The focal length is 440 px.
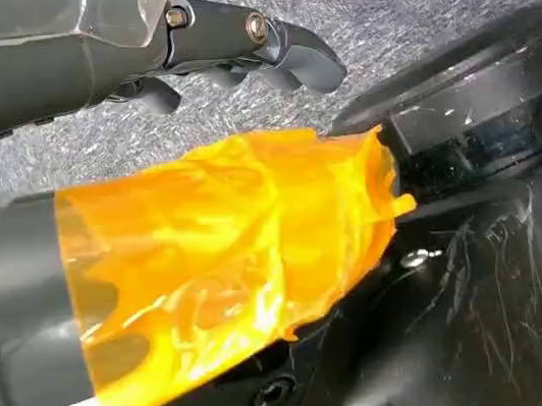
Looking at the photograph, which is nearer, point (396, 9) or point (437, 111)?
point (437, 111)

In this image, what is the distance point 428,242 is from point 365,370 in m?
0.05

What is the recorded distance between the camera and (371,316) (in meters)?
0.12

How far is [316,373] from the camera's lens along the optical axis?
86 mm

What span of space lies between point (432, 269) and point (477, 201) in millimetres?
38

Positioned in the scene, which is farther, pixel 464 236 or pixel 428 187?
pixel 428 187

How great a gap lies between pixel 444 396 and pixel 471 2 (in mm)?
645

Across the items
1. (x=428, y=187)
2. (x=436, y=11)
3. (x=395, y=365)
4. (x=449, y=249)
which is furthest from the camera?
(x=436, y=11)

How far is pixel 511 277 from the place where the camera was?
134mm

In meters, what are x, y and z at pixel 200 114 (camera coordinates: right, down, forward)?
(-0.136, -0.169, 0.821)

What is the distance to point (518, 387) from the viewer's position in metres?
0.11

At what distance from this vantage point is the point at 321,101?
0.73 meters

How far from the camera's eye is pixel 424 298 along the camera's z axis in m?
0.11

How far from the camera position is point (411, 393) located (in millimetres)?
98

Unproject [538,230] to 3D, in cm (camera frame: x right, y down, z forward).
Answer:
(8.0, 0.8, 13.9)

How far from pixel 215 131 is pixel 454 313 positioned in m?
0.75

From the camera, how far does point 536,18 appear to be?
15.6cm

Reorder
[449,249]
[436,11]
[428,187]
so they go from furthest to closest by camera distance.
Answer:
[436,11] → [428,187] → [449,249]

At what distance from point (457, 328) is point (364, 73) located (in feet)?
2.10

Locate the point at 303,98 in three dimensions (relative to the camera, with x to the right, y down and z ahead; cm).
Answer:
(5.2, -17.7, 74.0)

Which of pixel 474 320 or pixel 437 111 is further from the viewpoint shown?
pixel 437 111

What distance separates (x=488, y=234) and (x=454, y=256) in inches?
0.69

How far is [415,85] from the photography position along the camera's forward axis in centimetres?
16.1
